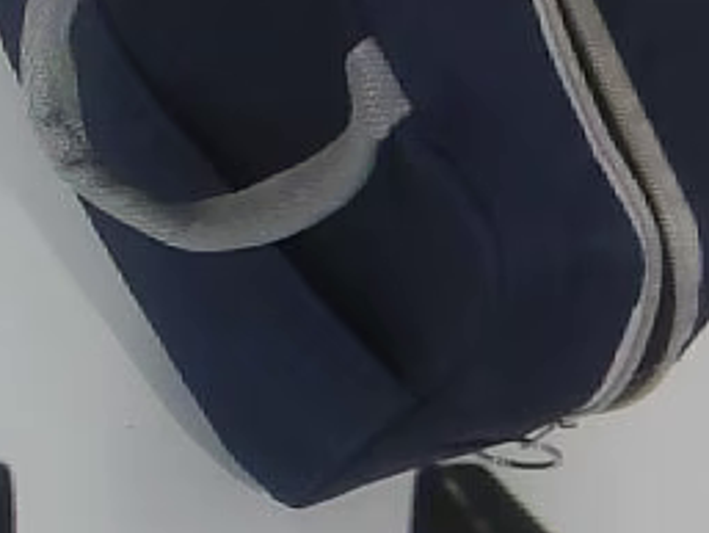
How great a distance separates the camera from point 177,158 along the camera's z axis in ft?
1.295

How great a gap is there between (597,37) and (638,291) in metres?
0.069

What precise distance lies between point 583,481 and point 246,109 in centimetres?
23.0

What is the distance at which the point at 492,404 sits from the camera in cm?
38.0

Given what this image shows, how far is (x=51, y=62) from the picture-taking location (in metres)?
0.387

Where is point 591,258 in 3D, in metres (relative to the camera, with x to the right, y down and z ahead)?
(0.058, -0.002, 0.349)

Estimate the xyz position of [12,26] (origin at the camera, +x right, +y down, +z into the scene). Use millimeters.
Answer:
(-125, -88, 484)

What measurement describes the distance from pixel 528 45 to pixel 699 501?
25.7 centimetres

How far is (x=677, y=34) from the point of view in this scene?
0.376 metres

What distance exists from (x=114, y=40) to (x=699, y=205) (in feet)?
0.558

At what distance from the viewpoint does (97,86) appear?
40.0 cm

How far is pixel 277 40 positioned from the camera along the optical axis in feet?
1.150

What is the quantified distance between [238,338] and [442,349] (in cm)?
8.4

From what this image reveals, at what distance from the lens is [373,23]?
1.062ft

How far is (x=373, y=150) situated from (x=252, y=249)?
0.072m

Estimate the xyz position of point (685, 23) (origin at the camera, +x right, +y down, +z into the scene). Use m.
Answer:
(0.088, -0.065, 0.376)

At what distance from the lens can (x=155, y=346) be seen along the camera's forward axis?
49.5 cm

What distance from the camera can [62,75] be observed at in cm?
39.2
